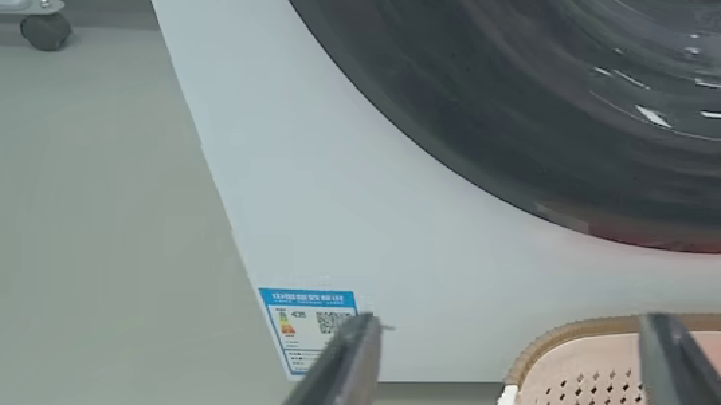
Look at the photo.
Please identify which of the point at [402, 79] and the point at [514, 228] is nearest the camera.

the point at [402, 79]

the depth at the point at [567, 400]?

457 mm

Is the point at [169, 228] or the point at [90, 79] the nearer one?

the point at [169, 228]

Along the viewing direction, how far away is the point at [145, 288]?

719 mm

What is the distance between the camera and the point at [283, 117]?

409 mm

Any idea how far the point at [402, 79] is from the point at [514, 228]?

135 mm

